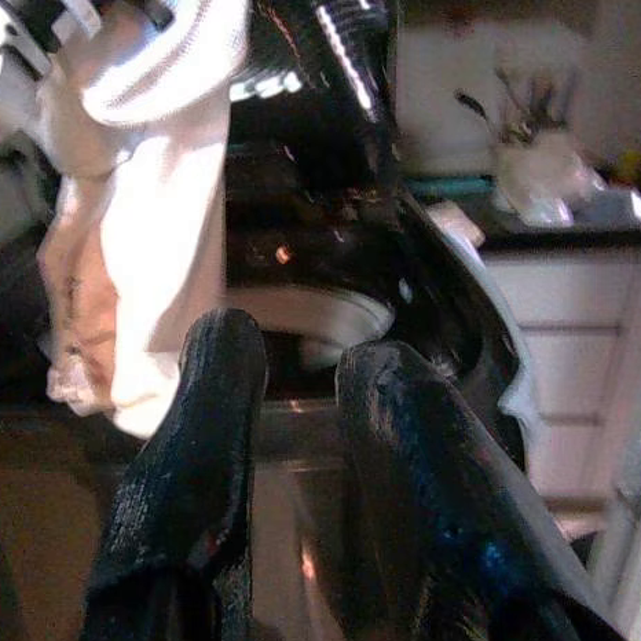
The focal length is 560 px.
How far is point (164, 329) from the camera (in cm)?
35.6
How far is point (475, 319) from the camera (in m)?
0.493
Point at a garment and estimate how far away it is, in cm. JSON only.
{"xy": [145, 226], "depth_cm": 35.4}
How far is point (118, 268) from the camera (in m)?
0.363
